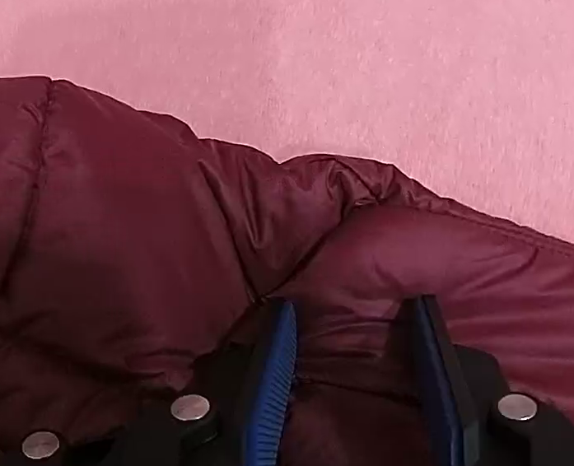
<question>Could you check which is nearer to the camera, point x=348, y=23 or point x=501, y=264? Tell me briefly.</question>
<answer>It's point x=501, y=264.</answer>
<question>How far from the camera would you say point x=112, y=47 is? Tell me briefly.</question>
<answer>Point x=112, y=47 sits about 0.149 m away.</answer>
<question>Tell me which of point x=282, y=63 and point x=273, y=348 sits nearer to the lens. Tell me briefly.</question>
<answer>The closer one is point x=273, y=348.</answer>
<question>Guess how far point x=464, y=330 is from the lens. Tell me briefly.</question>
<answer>I'd say 0.110 m.</answer>
